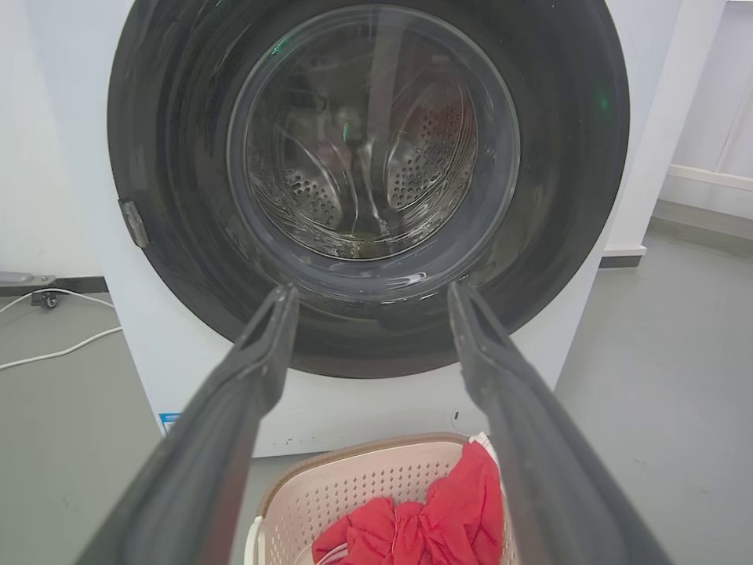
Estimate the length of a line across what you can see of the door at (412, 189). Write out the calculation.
Real span ≈ 49.0 cm
Edges: (117, 189), (616, 189)
Span in the image = 616 - 117 = 499 px
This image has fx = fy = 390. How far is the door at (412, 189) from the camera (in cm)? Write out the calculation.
Depth = focal length · real span / span in the image = 390 · 49.0 / 499 = 38.3 cm
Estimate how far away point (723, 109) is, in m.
1.396
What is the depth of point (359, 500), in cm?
52.9
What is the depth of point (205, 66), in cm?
33.1
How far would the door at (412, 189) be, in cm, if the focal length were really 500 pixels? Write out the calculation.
Depth = focal length · real span / span in the image = 500 · 49.0 / 499 = 49.1 cm
